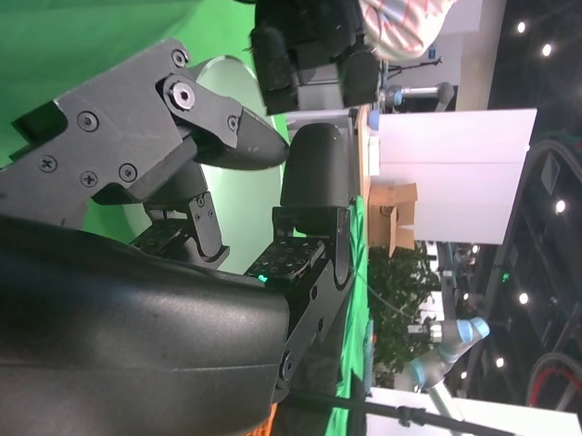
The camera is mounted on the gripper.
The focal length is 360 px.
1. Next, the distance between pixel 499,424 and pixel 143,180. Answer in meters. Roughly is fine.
about 2.1 meters
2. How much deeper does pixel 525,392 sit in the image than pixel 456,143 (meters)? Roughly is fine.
about 2.8 meters
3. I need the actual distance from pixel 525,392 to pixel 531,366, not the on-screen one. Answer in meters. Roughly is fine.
about 0.5 meters
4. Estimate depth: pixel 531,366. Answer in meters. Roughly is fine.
about 5.0 meters
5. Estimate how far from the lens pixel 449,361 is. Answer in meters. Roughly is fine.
about 1.4 meters
